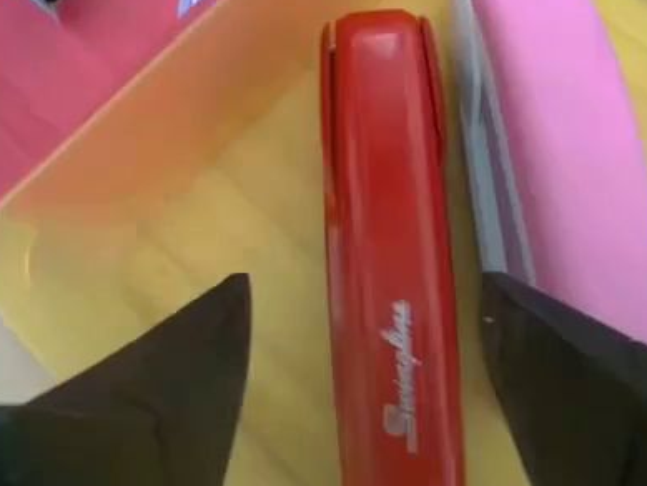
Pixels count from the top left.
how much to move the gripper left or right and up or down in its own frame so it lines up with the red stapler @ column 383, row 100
The gripper should go 9mm right and 27mm up.
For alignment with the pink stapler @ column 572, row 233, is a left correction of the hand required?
No
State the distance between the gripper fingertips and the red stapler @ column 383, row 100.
78mm, roughly.
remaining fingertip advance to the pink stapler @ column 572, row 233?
Looks like 26mm.
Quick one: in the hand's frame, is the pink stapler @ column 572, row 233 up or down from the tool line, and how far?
Move 2mm up.
